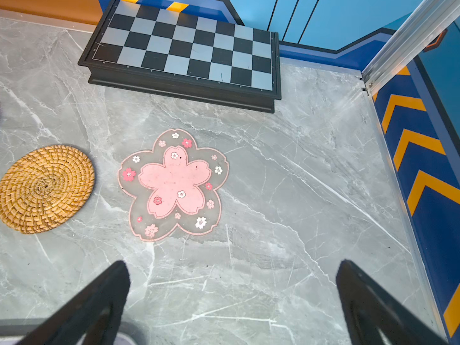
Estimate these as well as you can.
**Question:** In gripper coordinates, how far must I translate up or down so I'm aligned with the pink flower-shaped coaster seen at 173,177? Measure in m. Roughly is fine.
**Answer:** 0.08 m down.

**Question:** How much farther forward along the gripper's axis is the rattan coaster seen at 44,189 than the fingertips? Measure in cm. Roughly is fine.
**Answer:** Around 16 cm.

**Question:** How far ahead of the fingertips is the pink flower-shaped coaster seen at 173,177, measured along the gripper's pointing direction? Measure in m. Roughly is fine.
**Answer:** Around 0.19 m.

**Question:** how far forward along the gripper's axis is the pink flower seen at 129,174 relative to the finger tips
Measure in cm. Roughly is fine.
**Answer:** Around 19 cm.

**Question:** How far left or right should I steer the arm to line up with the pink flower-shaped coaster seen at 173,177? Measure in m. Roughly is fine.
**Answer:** 0.08 m to the left.

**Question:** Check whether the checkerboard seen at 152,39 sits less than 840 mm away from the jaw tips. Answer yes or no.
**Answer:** Yes.

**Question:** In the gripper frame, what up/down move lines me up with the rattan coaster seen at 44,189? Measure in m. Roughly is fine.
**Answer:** 0.08 m down.

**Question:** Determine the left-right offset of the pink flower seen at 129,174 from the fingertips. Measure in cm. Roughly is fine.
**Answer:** 14 cm to the left.

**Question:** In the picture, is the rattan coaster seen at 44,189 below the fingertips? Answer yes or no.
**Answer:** No.

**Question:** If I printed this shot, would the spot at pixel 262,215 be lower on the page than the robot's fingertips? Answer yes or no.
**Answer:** No.

